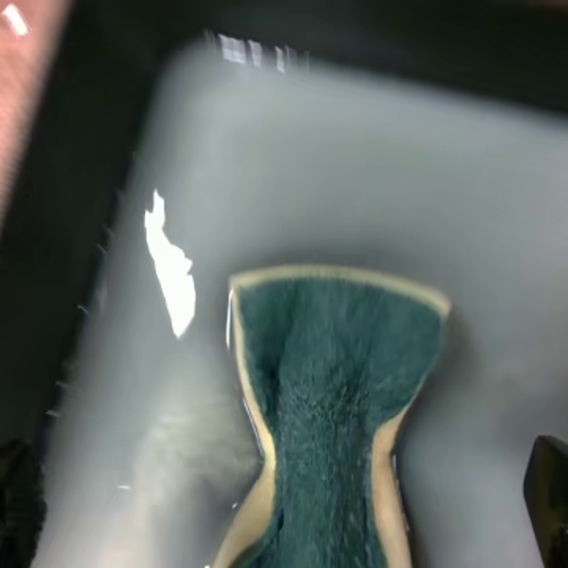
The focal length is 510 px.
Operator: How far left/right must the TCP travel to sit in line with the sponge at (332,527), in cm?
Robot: right: 1
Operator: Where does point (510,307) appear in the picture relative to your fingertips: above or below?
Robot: above
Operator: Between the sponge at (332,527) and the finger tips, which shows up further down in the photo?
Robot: the sponge at (332,527)
